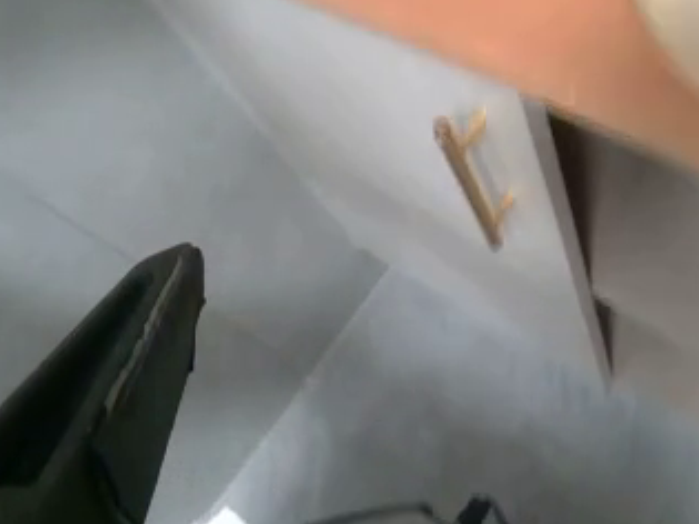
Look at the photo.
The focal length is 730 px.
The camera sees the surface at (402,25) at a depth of 38 centimetres.
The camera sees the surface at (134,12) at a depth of 67 centimetres.
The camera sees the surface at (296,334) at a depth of 106 centimetres.
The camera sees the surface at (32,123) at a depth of 66 centimetres.
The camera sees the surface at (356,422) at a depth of 115 centimetres.
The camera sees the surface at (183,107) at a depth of 75 centimetres.
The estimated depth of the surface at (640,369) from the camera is 88 centimetres.
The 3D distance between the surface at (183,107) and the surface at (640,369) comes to 62 centimetres.
